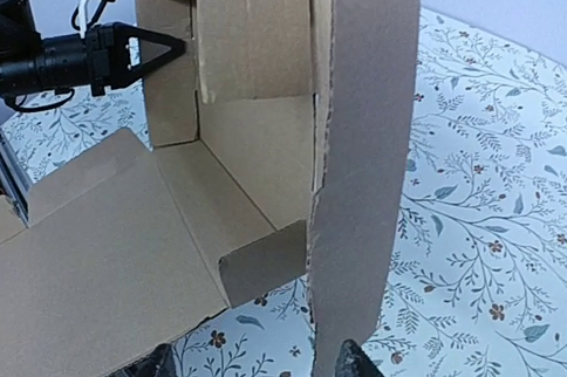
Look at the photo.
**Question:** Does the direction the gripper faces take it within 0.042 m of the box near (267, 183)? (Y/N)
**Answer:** N

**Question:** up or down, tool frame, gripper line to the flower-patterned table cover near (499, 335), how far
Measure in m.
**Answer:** down: 0.209

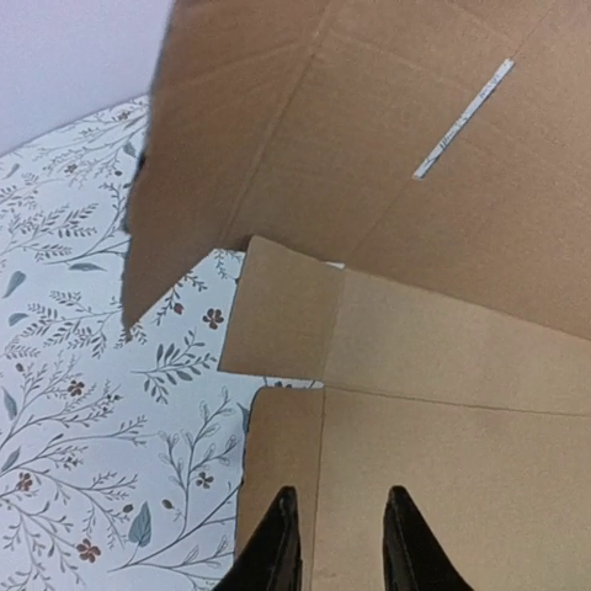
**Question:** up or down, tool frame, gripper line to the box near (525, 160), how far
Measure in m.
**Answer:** up: 0.069

